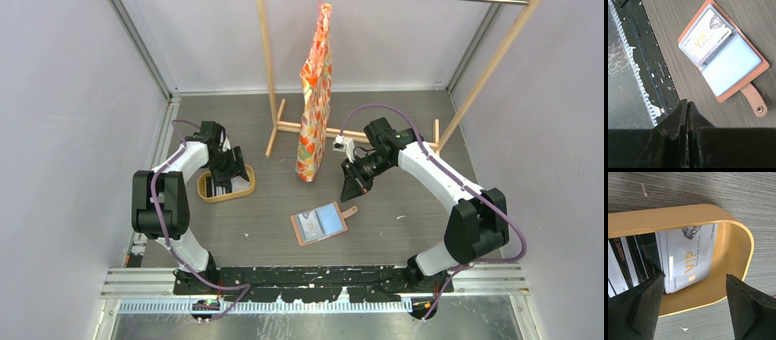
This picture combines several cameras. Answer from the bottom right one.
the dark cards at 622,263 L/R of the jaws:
Left.
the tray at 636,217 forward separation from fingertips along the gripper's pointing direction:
0.9 centimeters.
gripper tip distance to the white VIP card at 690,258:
1.7 centimeters.
